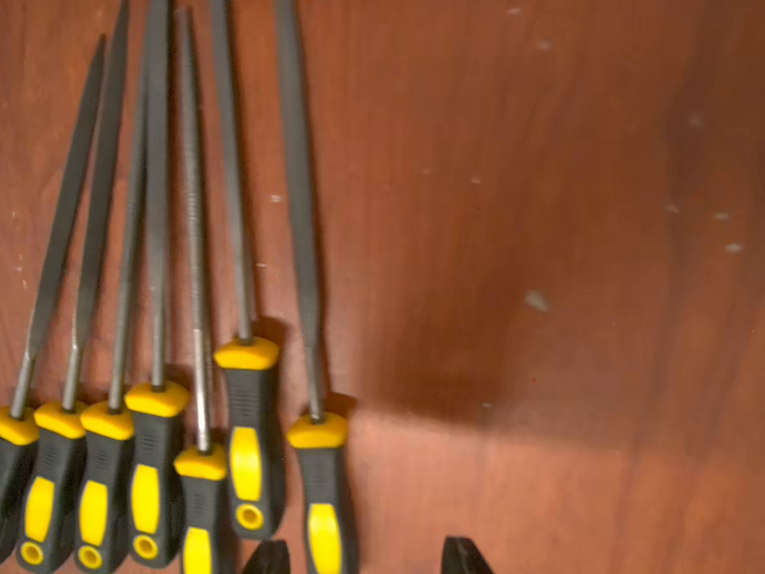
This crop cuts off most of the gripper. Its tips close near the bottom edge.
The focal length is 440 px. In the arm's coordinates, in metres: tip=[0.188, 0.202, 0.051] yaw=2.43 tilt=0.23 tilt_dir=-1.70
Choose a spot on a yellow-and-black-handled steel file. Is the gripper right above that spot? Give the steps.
Yellow-and-black-handled steel file: pixel (323, 508)
Going straight down, the gripper lands at: (394, 452)
Offset right in the image ≈ -0.020 m
Offset up in the image ≈ -0.012 m
Image right, in the arm's axes = (cos(yaw), sin(yaw)) = (cos(2.43), sin(2.43)) = (-0.757, 0.653)
Image up, in the arm's axes = (-sin(yaw), cos(yaw)) = (-0.653, -0.757)
Move = offset right × image right + offset up × image up = -0.020 × (-0.757, 0.653) + (-0.012) × (-0.653, -0.757) = (0.023, -0.004) m
New position = tip + move = (0.188, 0.202) + (0.023, -0.004) = (0.211, 0.198) m
Length of the move = √(0.023² + (-0.004)²) = 0.023 m
Lined up (within 0.02 m)? 0.023 ≥ 0.02, so no
